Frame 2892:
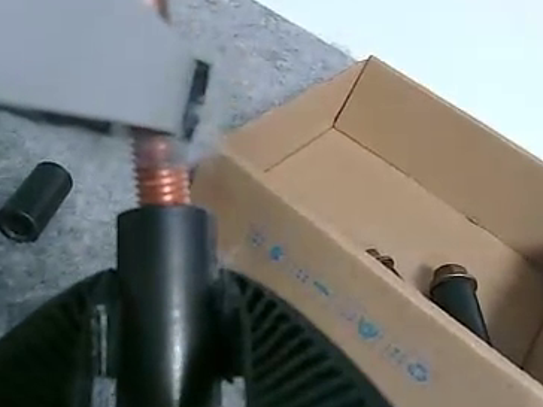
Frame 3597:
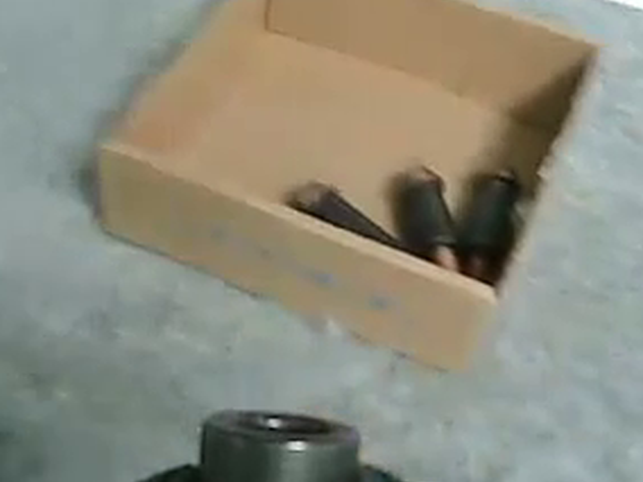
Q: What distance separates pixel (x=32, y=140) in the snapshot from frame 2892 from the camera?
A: Roughly 0.31 m from the viewpoint.
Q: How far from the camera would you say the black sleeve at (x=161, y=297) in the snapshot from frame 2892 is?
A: The camera is 0.11 m from the black sleeve at (x=161, y=297) in the snapshot from frame 2892.
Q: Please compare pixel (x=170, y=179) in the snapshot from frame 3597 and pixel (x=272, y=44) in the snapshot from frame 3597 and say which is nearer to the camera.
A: Pixel (x=170, y=179) in the snapshot from frame 3597 is the nearer one.
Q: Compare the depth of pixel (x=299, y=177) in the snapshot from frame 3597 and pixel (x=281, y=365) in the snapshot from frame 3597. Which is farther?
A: I think pixel (x=299, y=177) in the snapshot from frame 3597.
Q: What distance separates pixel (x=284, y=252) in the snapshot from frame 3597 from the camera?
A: I'd estimate 0.36 m.
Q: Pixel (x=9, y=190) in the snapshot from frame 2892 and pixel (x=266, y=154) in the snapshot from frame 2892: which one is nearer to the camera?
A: Pixel (x=9, y=190) in the snapshot from frame 2892 is in front.
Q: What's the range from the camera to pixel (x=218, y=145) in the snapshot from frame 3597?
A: 0.42 m.
